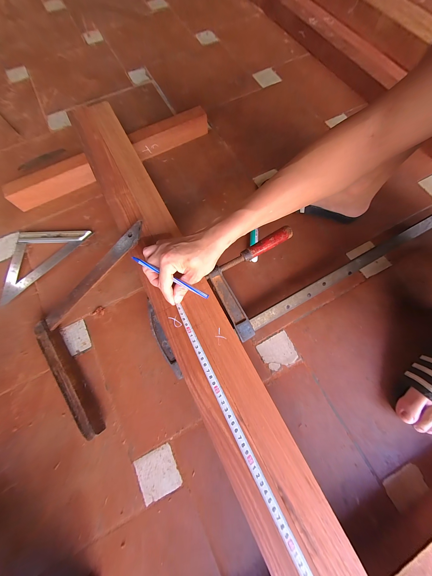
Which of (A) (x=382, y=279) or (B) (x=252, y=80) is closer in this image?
(A) (x=382, y=279)

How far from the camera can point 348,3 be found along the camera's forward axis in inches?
25.25

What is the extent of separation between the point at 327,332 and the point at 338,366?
6.9 centimetres

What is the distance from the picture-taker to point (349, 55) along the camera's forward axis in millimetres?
634

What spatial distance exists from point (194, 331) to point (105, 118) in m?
0.539

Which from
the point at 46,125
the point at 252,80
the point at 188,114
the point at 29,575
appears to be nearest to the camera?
the point at 29,575

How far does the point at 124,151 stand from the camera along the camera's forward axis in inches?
17.54

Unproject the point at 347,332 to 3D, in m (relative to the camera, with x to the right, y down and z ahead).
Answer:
(0.288, 0.098, 0.429)

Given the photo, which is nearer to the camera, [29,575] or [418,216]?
[29,575]

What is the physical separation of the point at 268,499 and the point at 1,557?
1.505 feet

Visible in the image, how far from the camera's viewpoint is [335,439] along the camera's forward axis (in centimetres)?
35.9

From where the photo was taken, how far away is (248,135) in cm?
60.8

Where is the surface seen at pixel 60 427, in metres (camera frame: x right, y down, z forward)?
(-0.300, 0.268, 0.377)

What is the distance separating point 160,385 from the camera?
393 mm

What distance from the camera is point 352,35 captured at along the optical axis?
2.062ft

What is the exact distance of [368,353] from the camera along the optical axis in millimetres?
411

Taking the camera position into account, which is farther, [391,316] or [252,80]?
[252,80]

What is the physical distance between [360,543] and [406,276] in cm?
49.1

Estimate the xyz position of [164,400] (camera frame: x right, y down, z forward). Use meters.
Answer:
(-0.101, 0.221, 0.385)

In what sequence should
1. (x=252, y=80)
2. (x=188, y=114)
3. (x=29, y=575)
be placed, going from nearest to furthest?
(x=29, y=575) < (x=188, y=114) < (x=252, y=80)

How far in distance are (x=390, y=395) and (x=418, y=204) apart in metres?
0.485

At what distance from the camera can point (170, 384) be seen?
394mm

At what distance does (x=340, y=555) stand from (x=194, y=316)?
13.82 inches
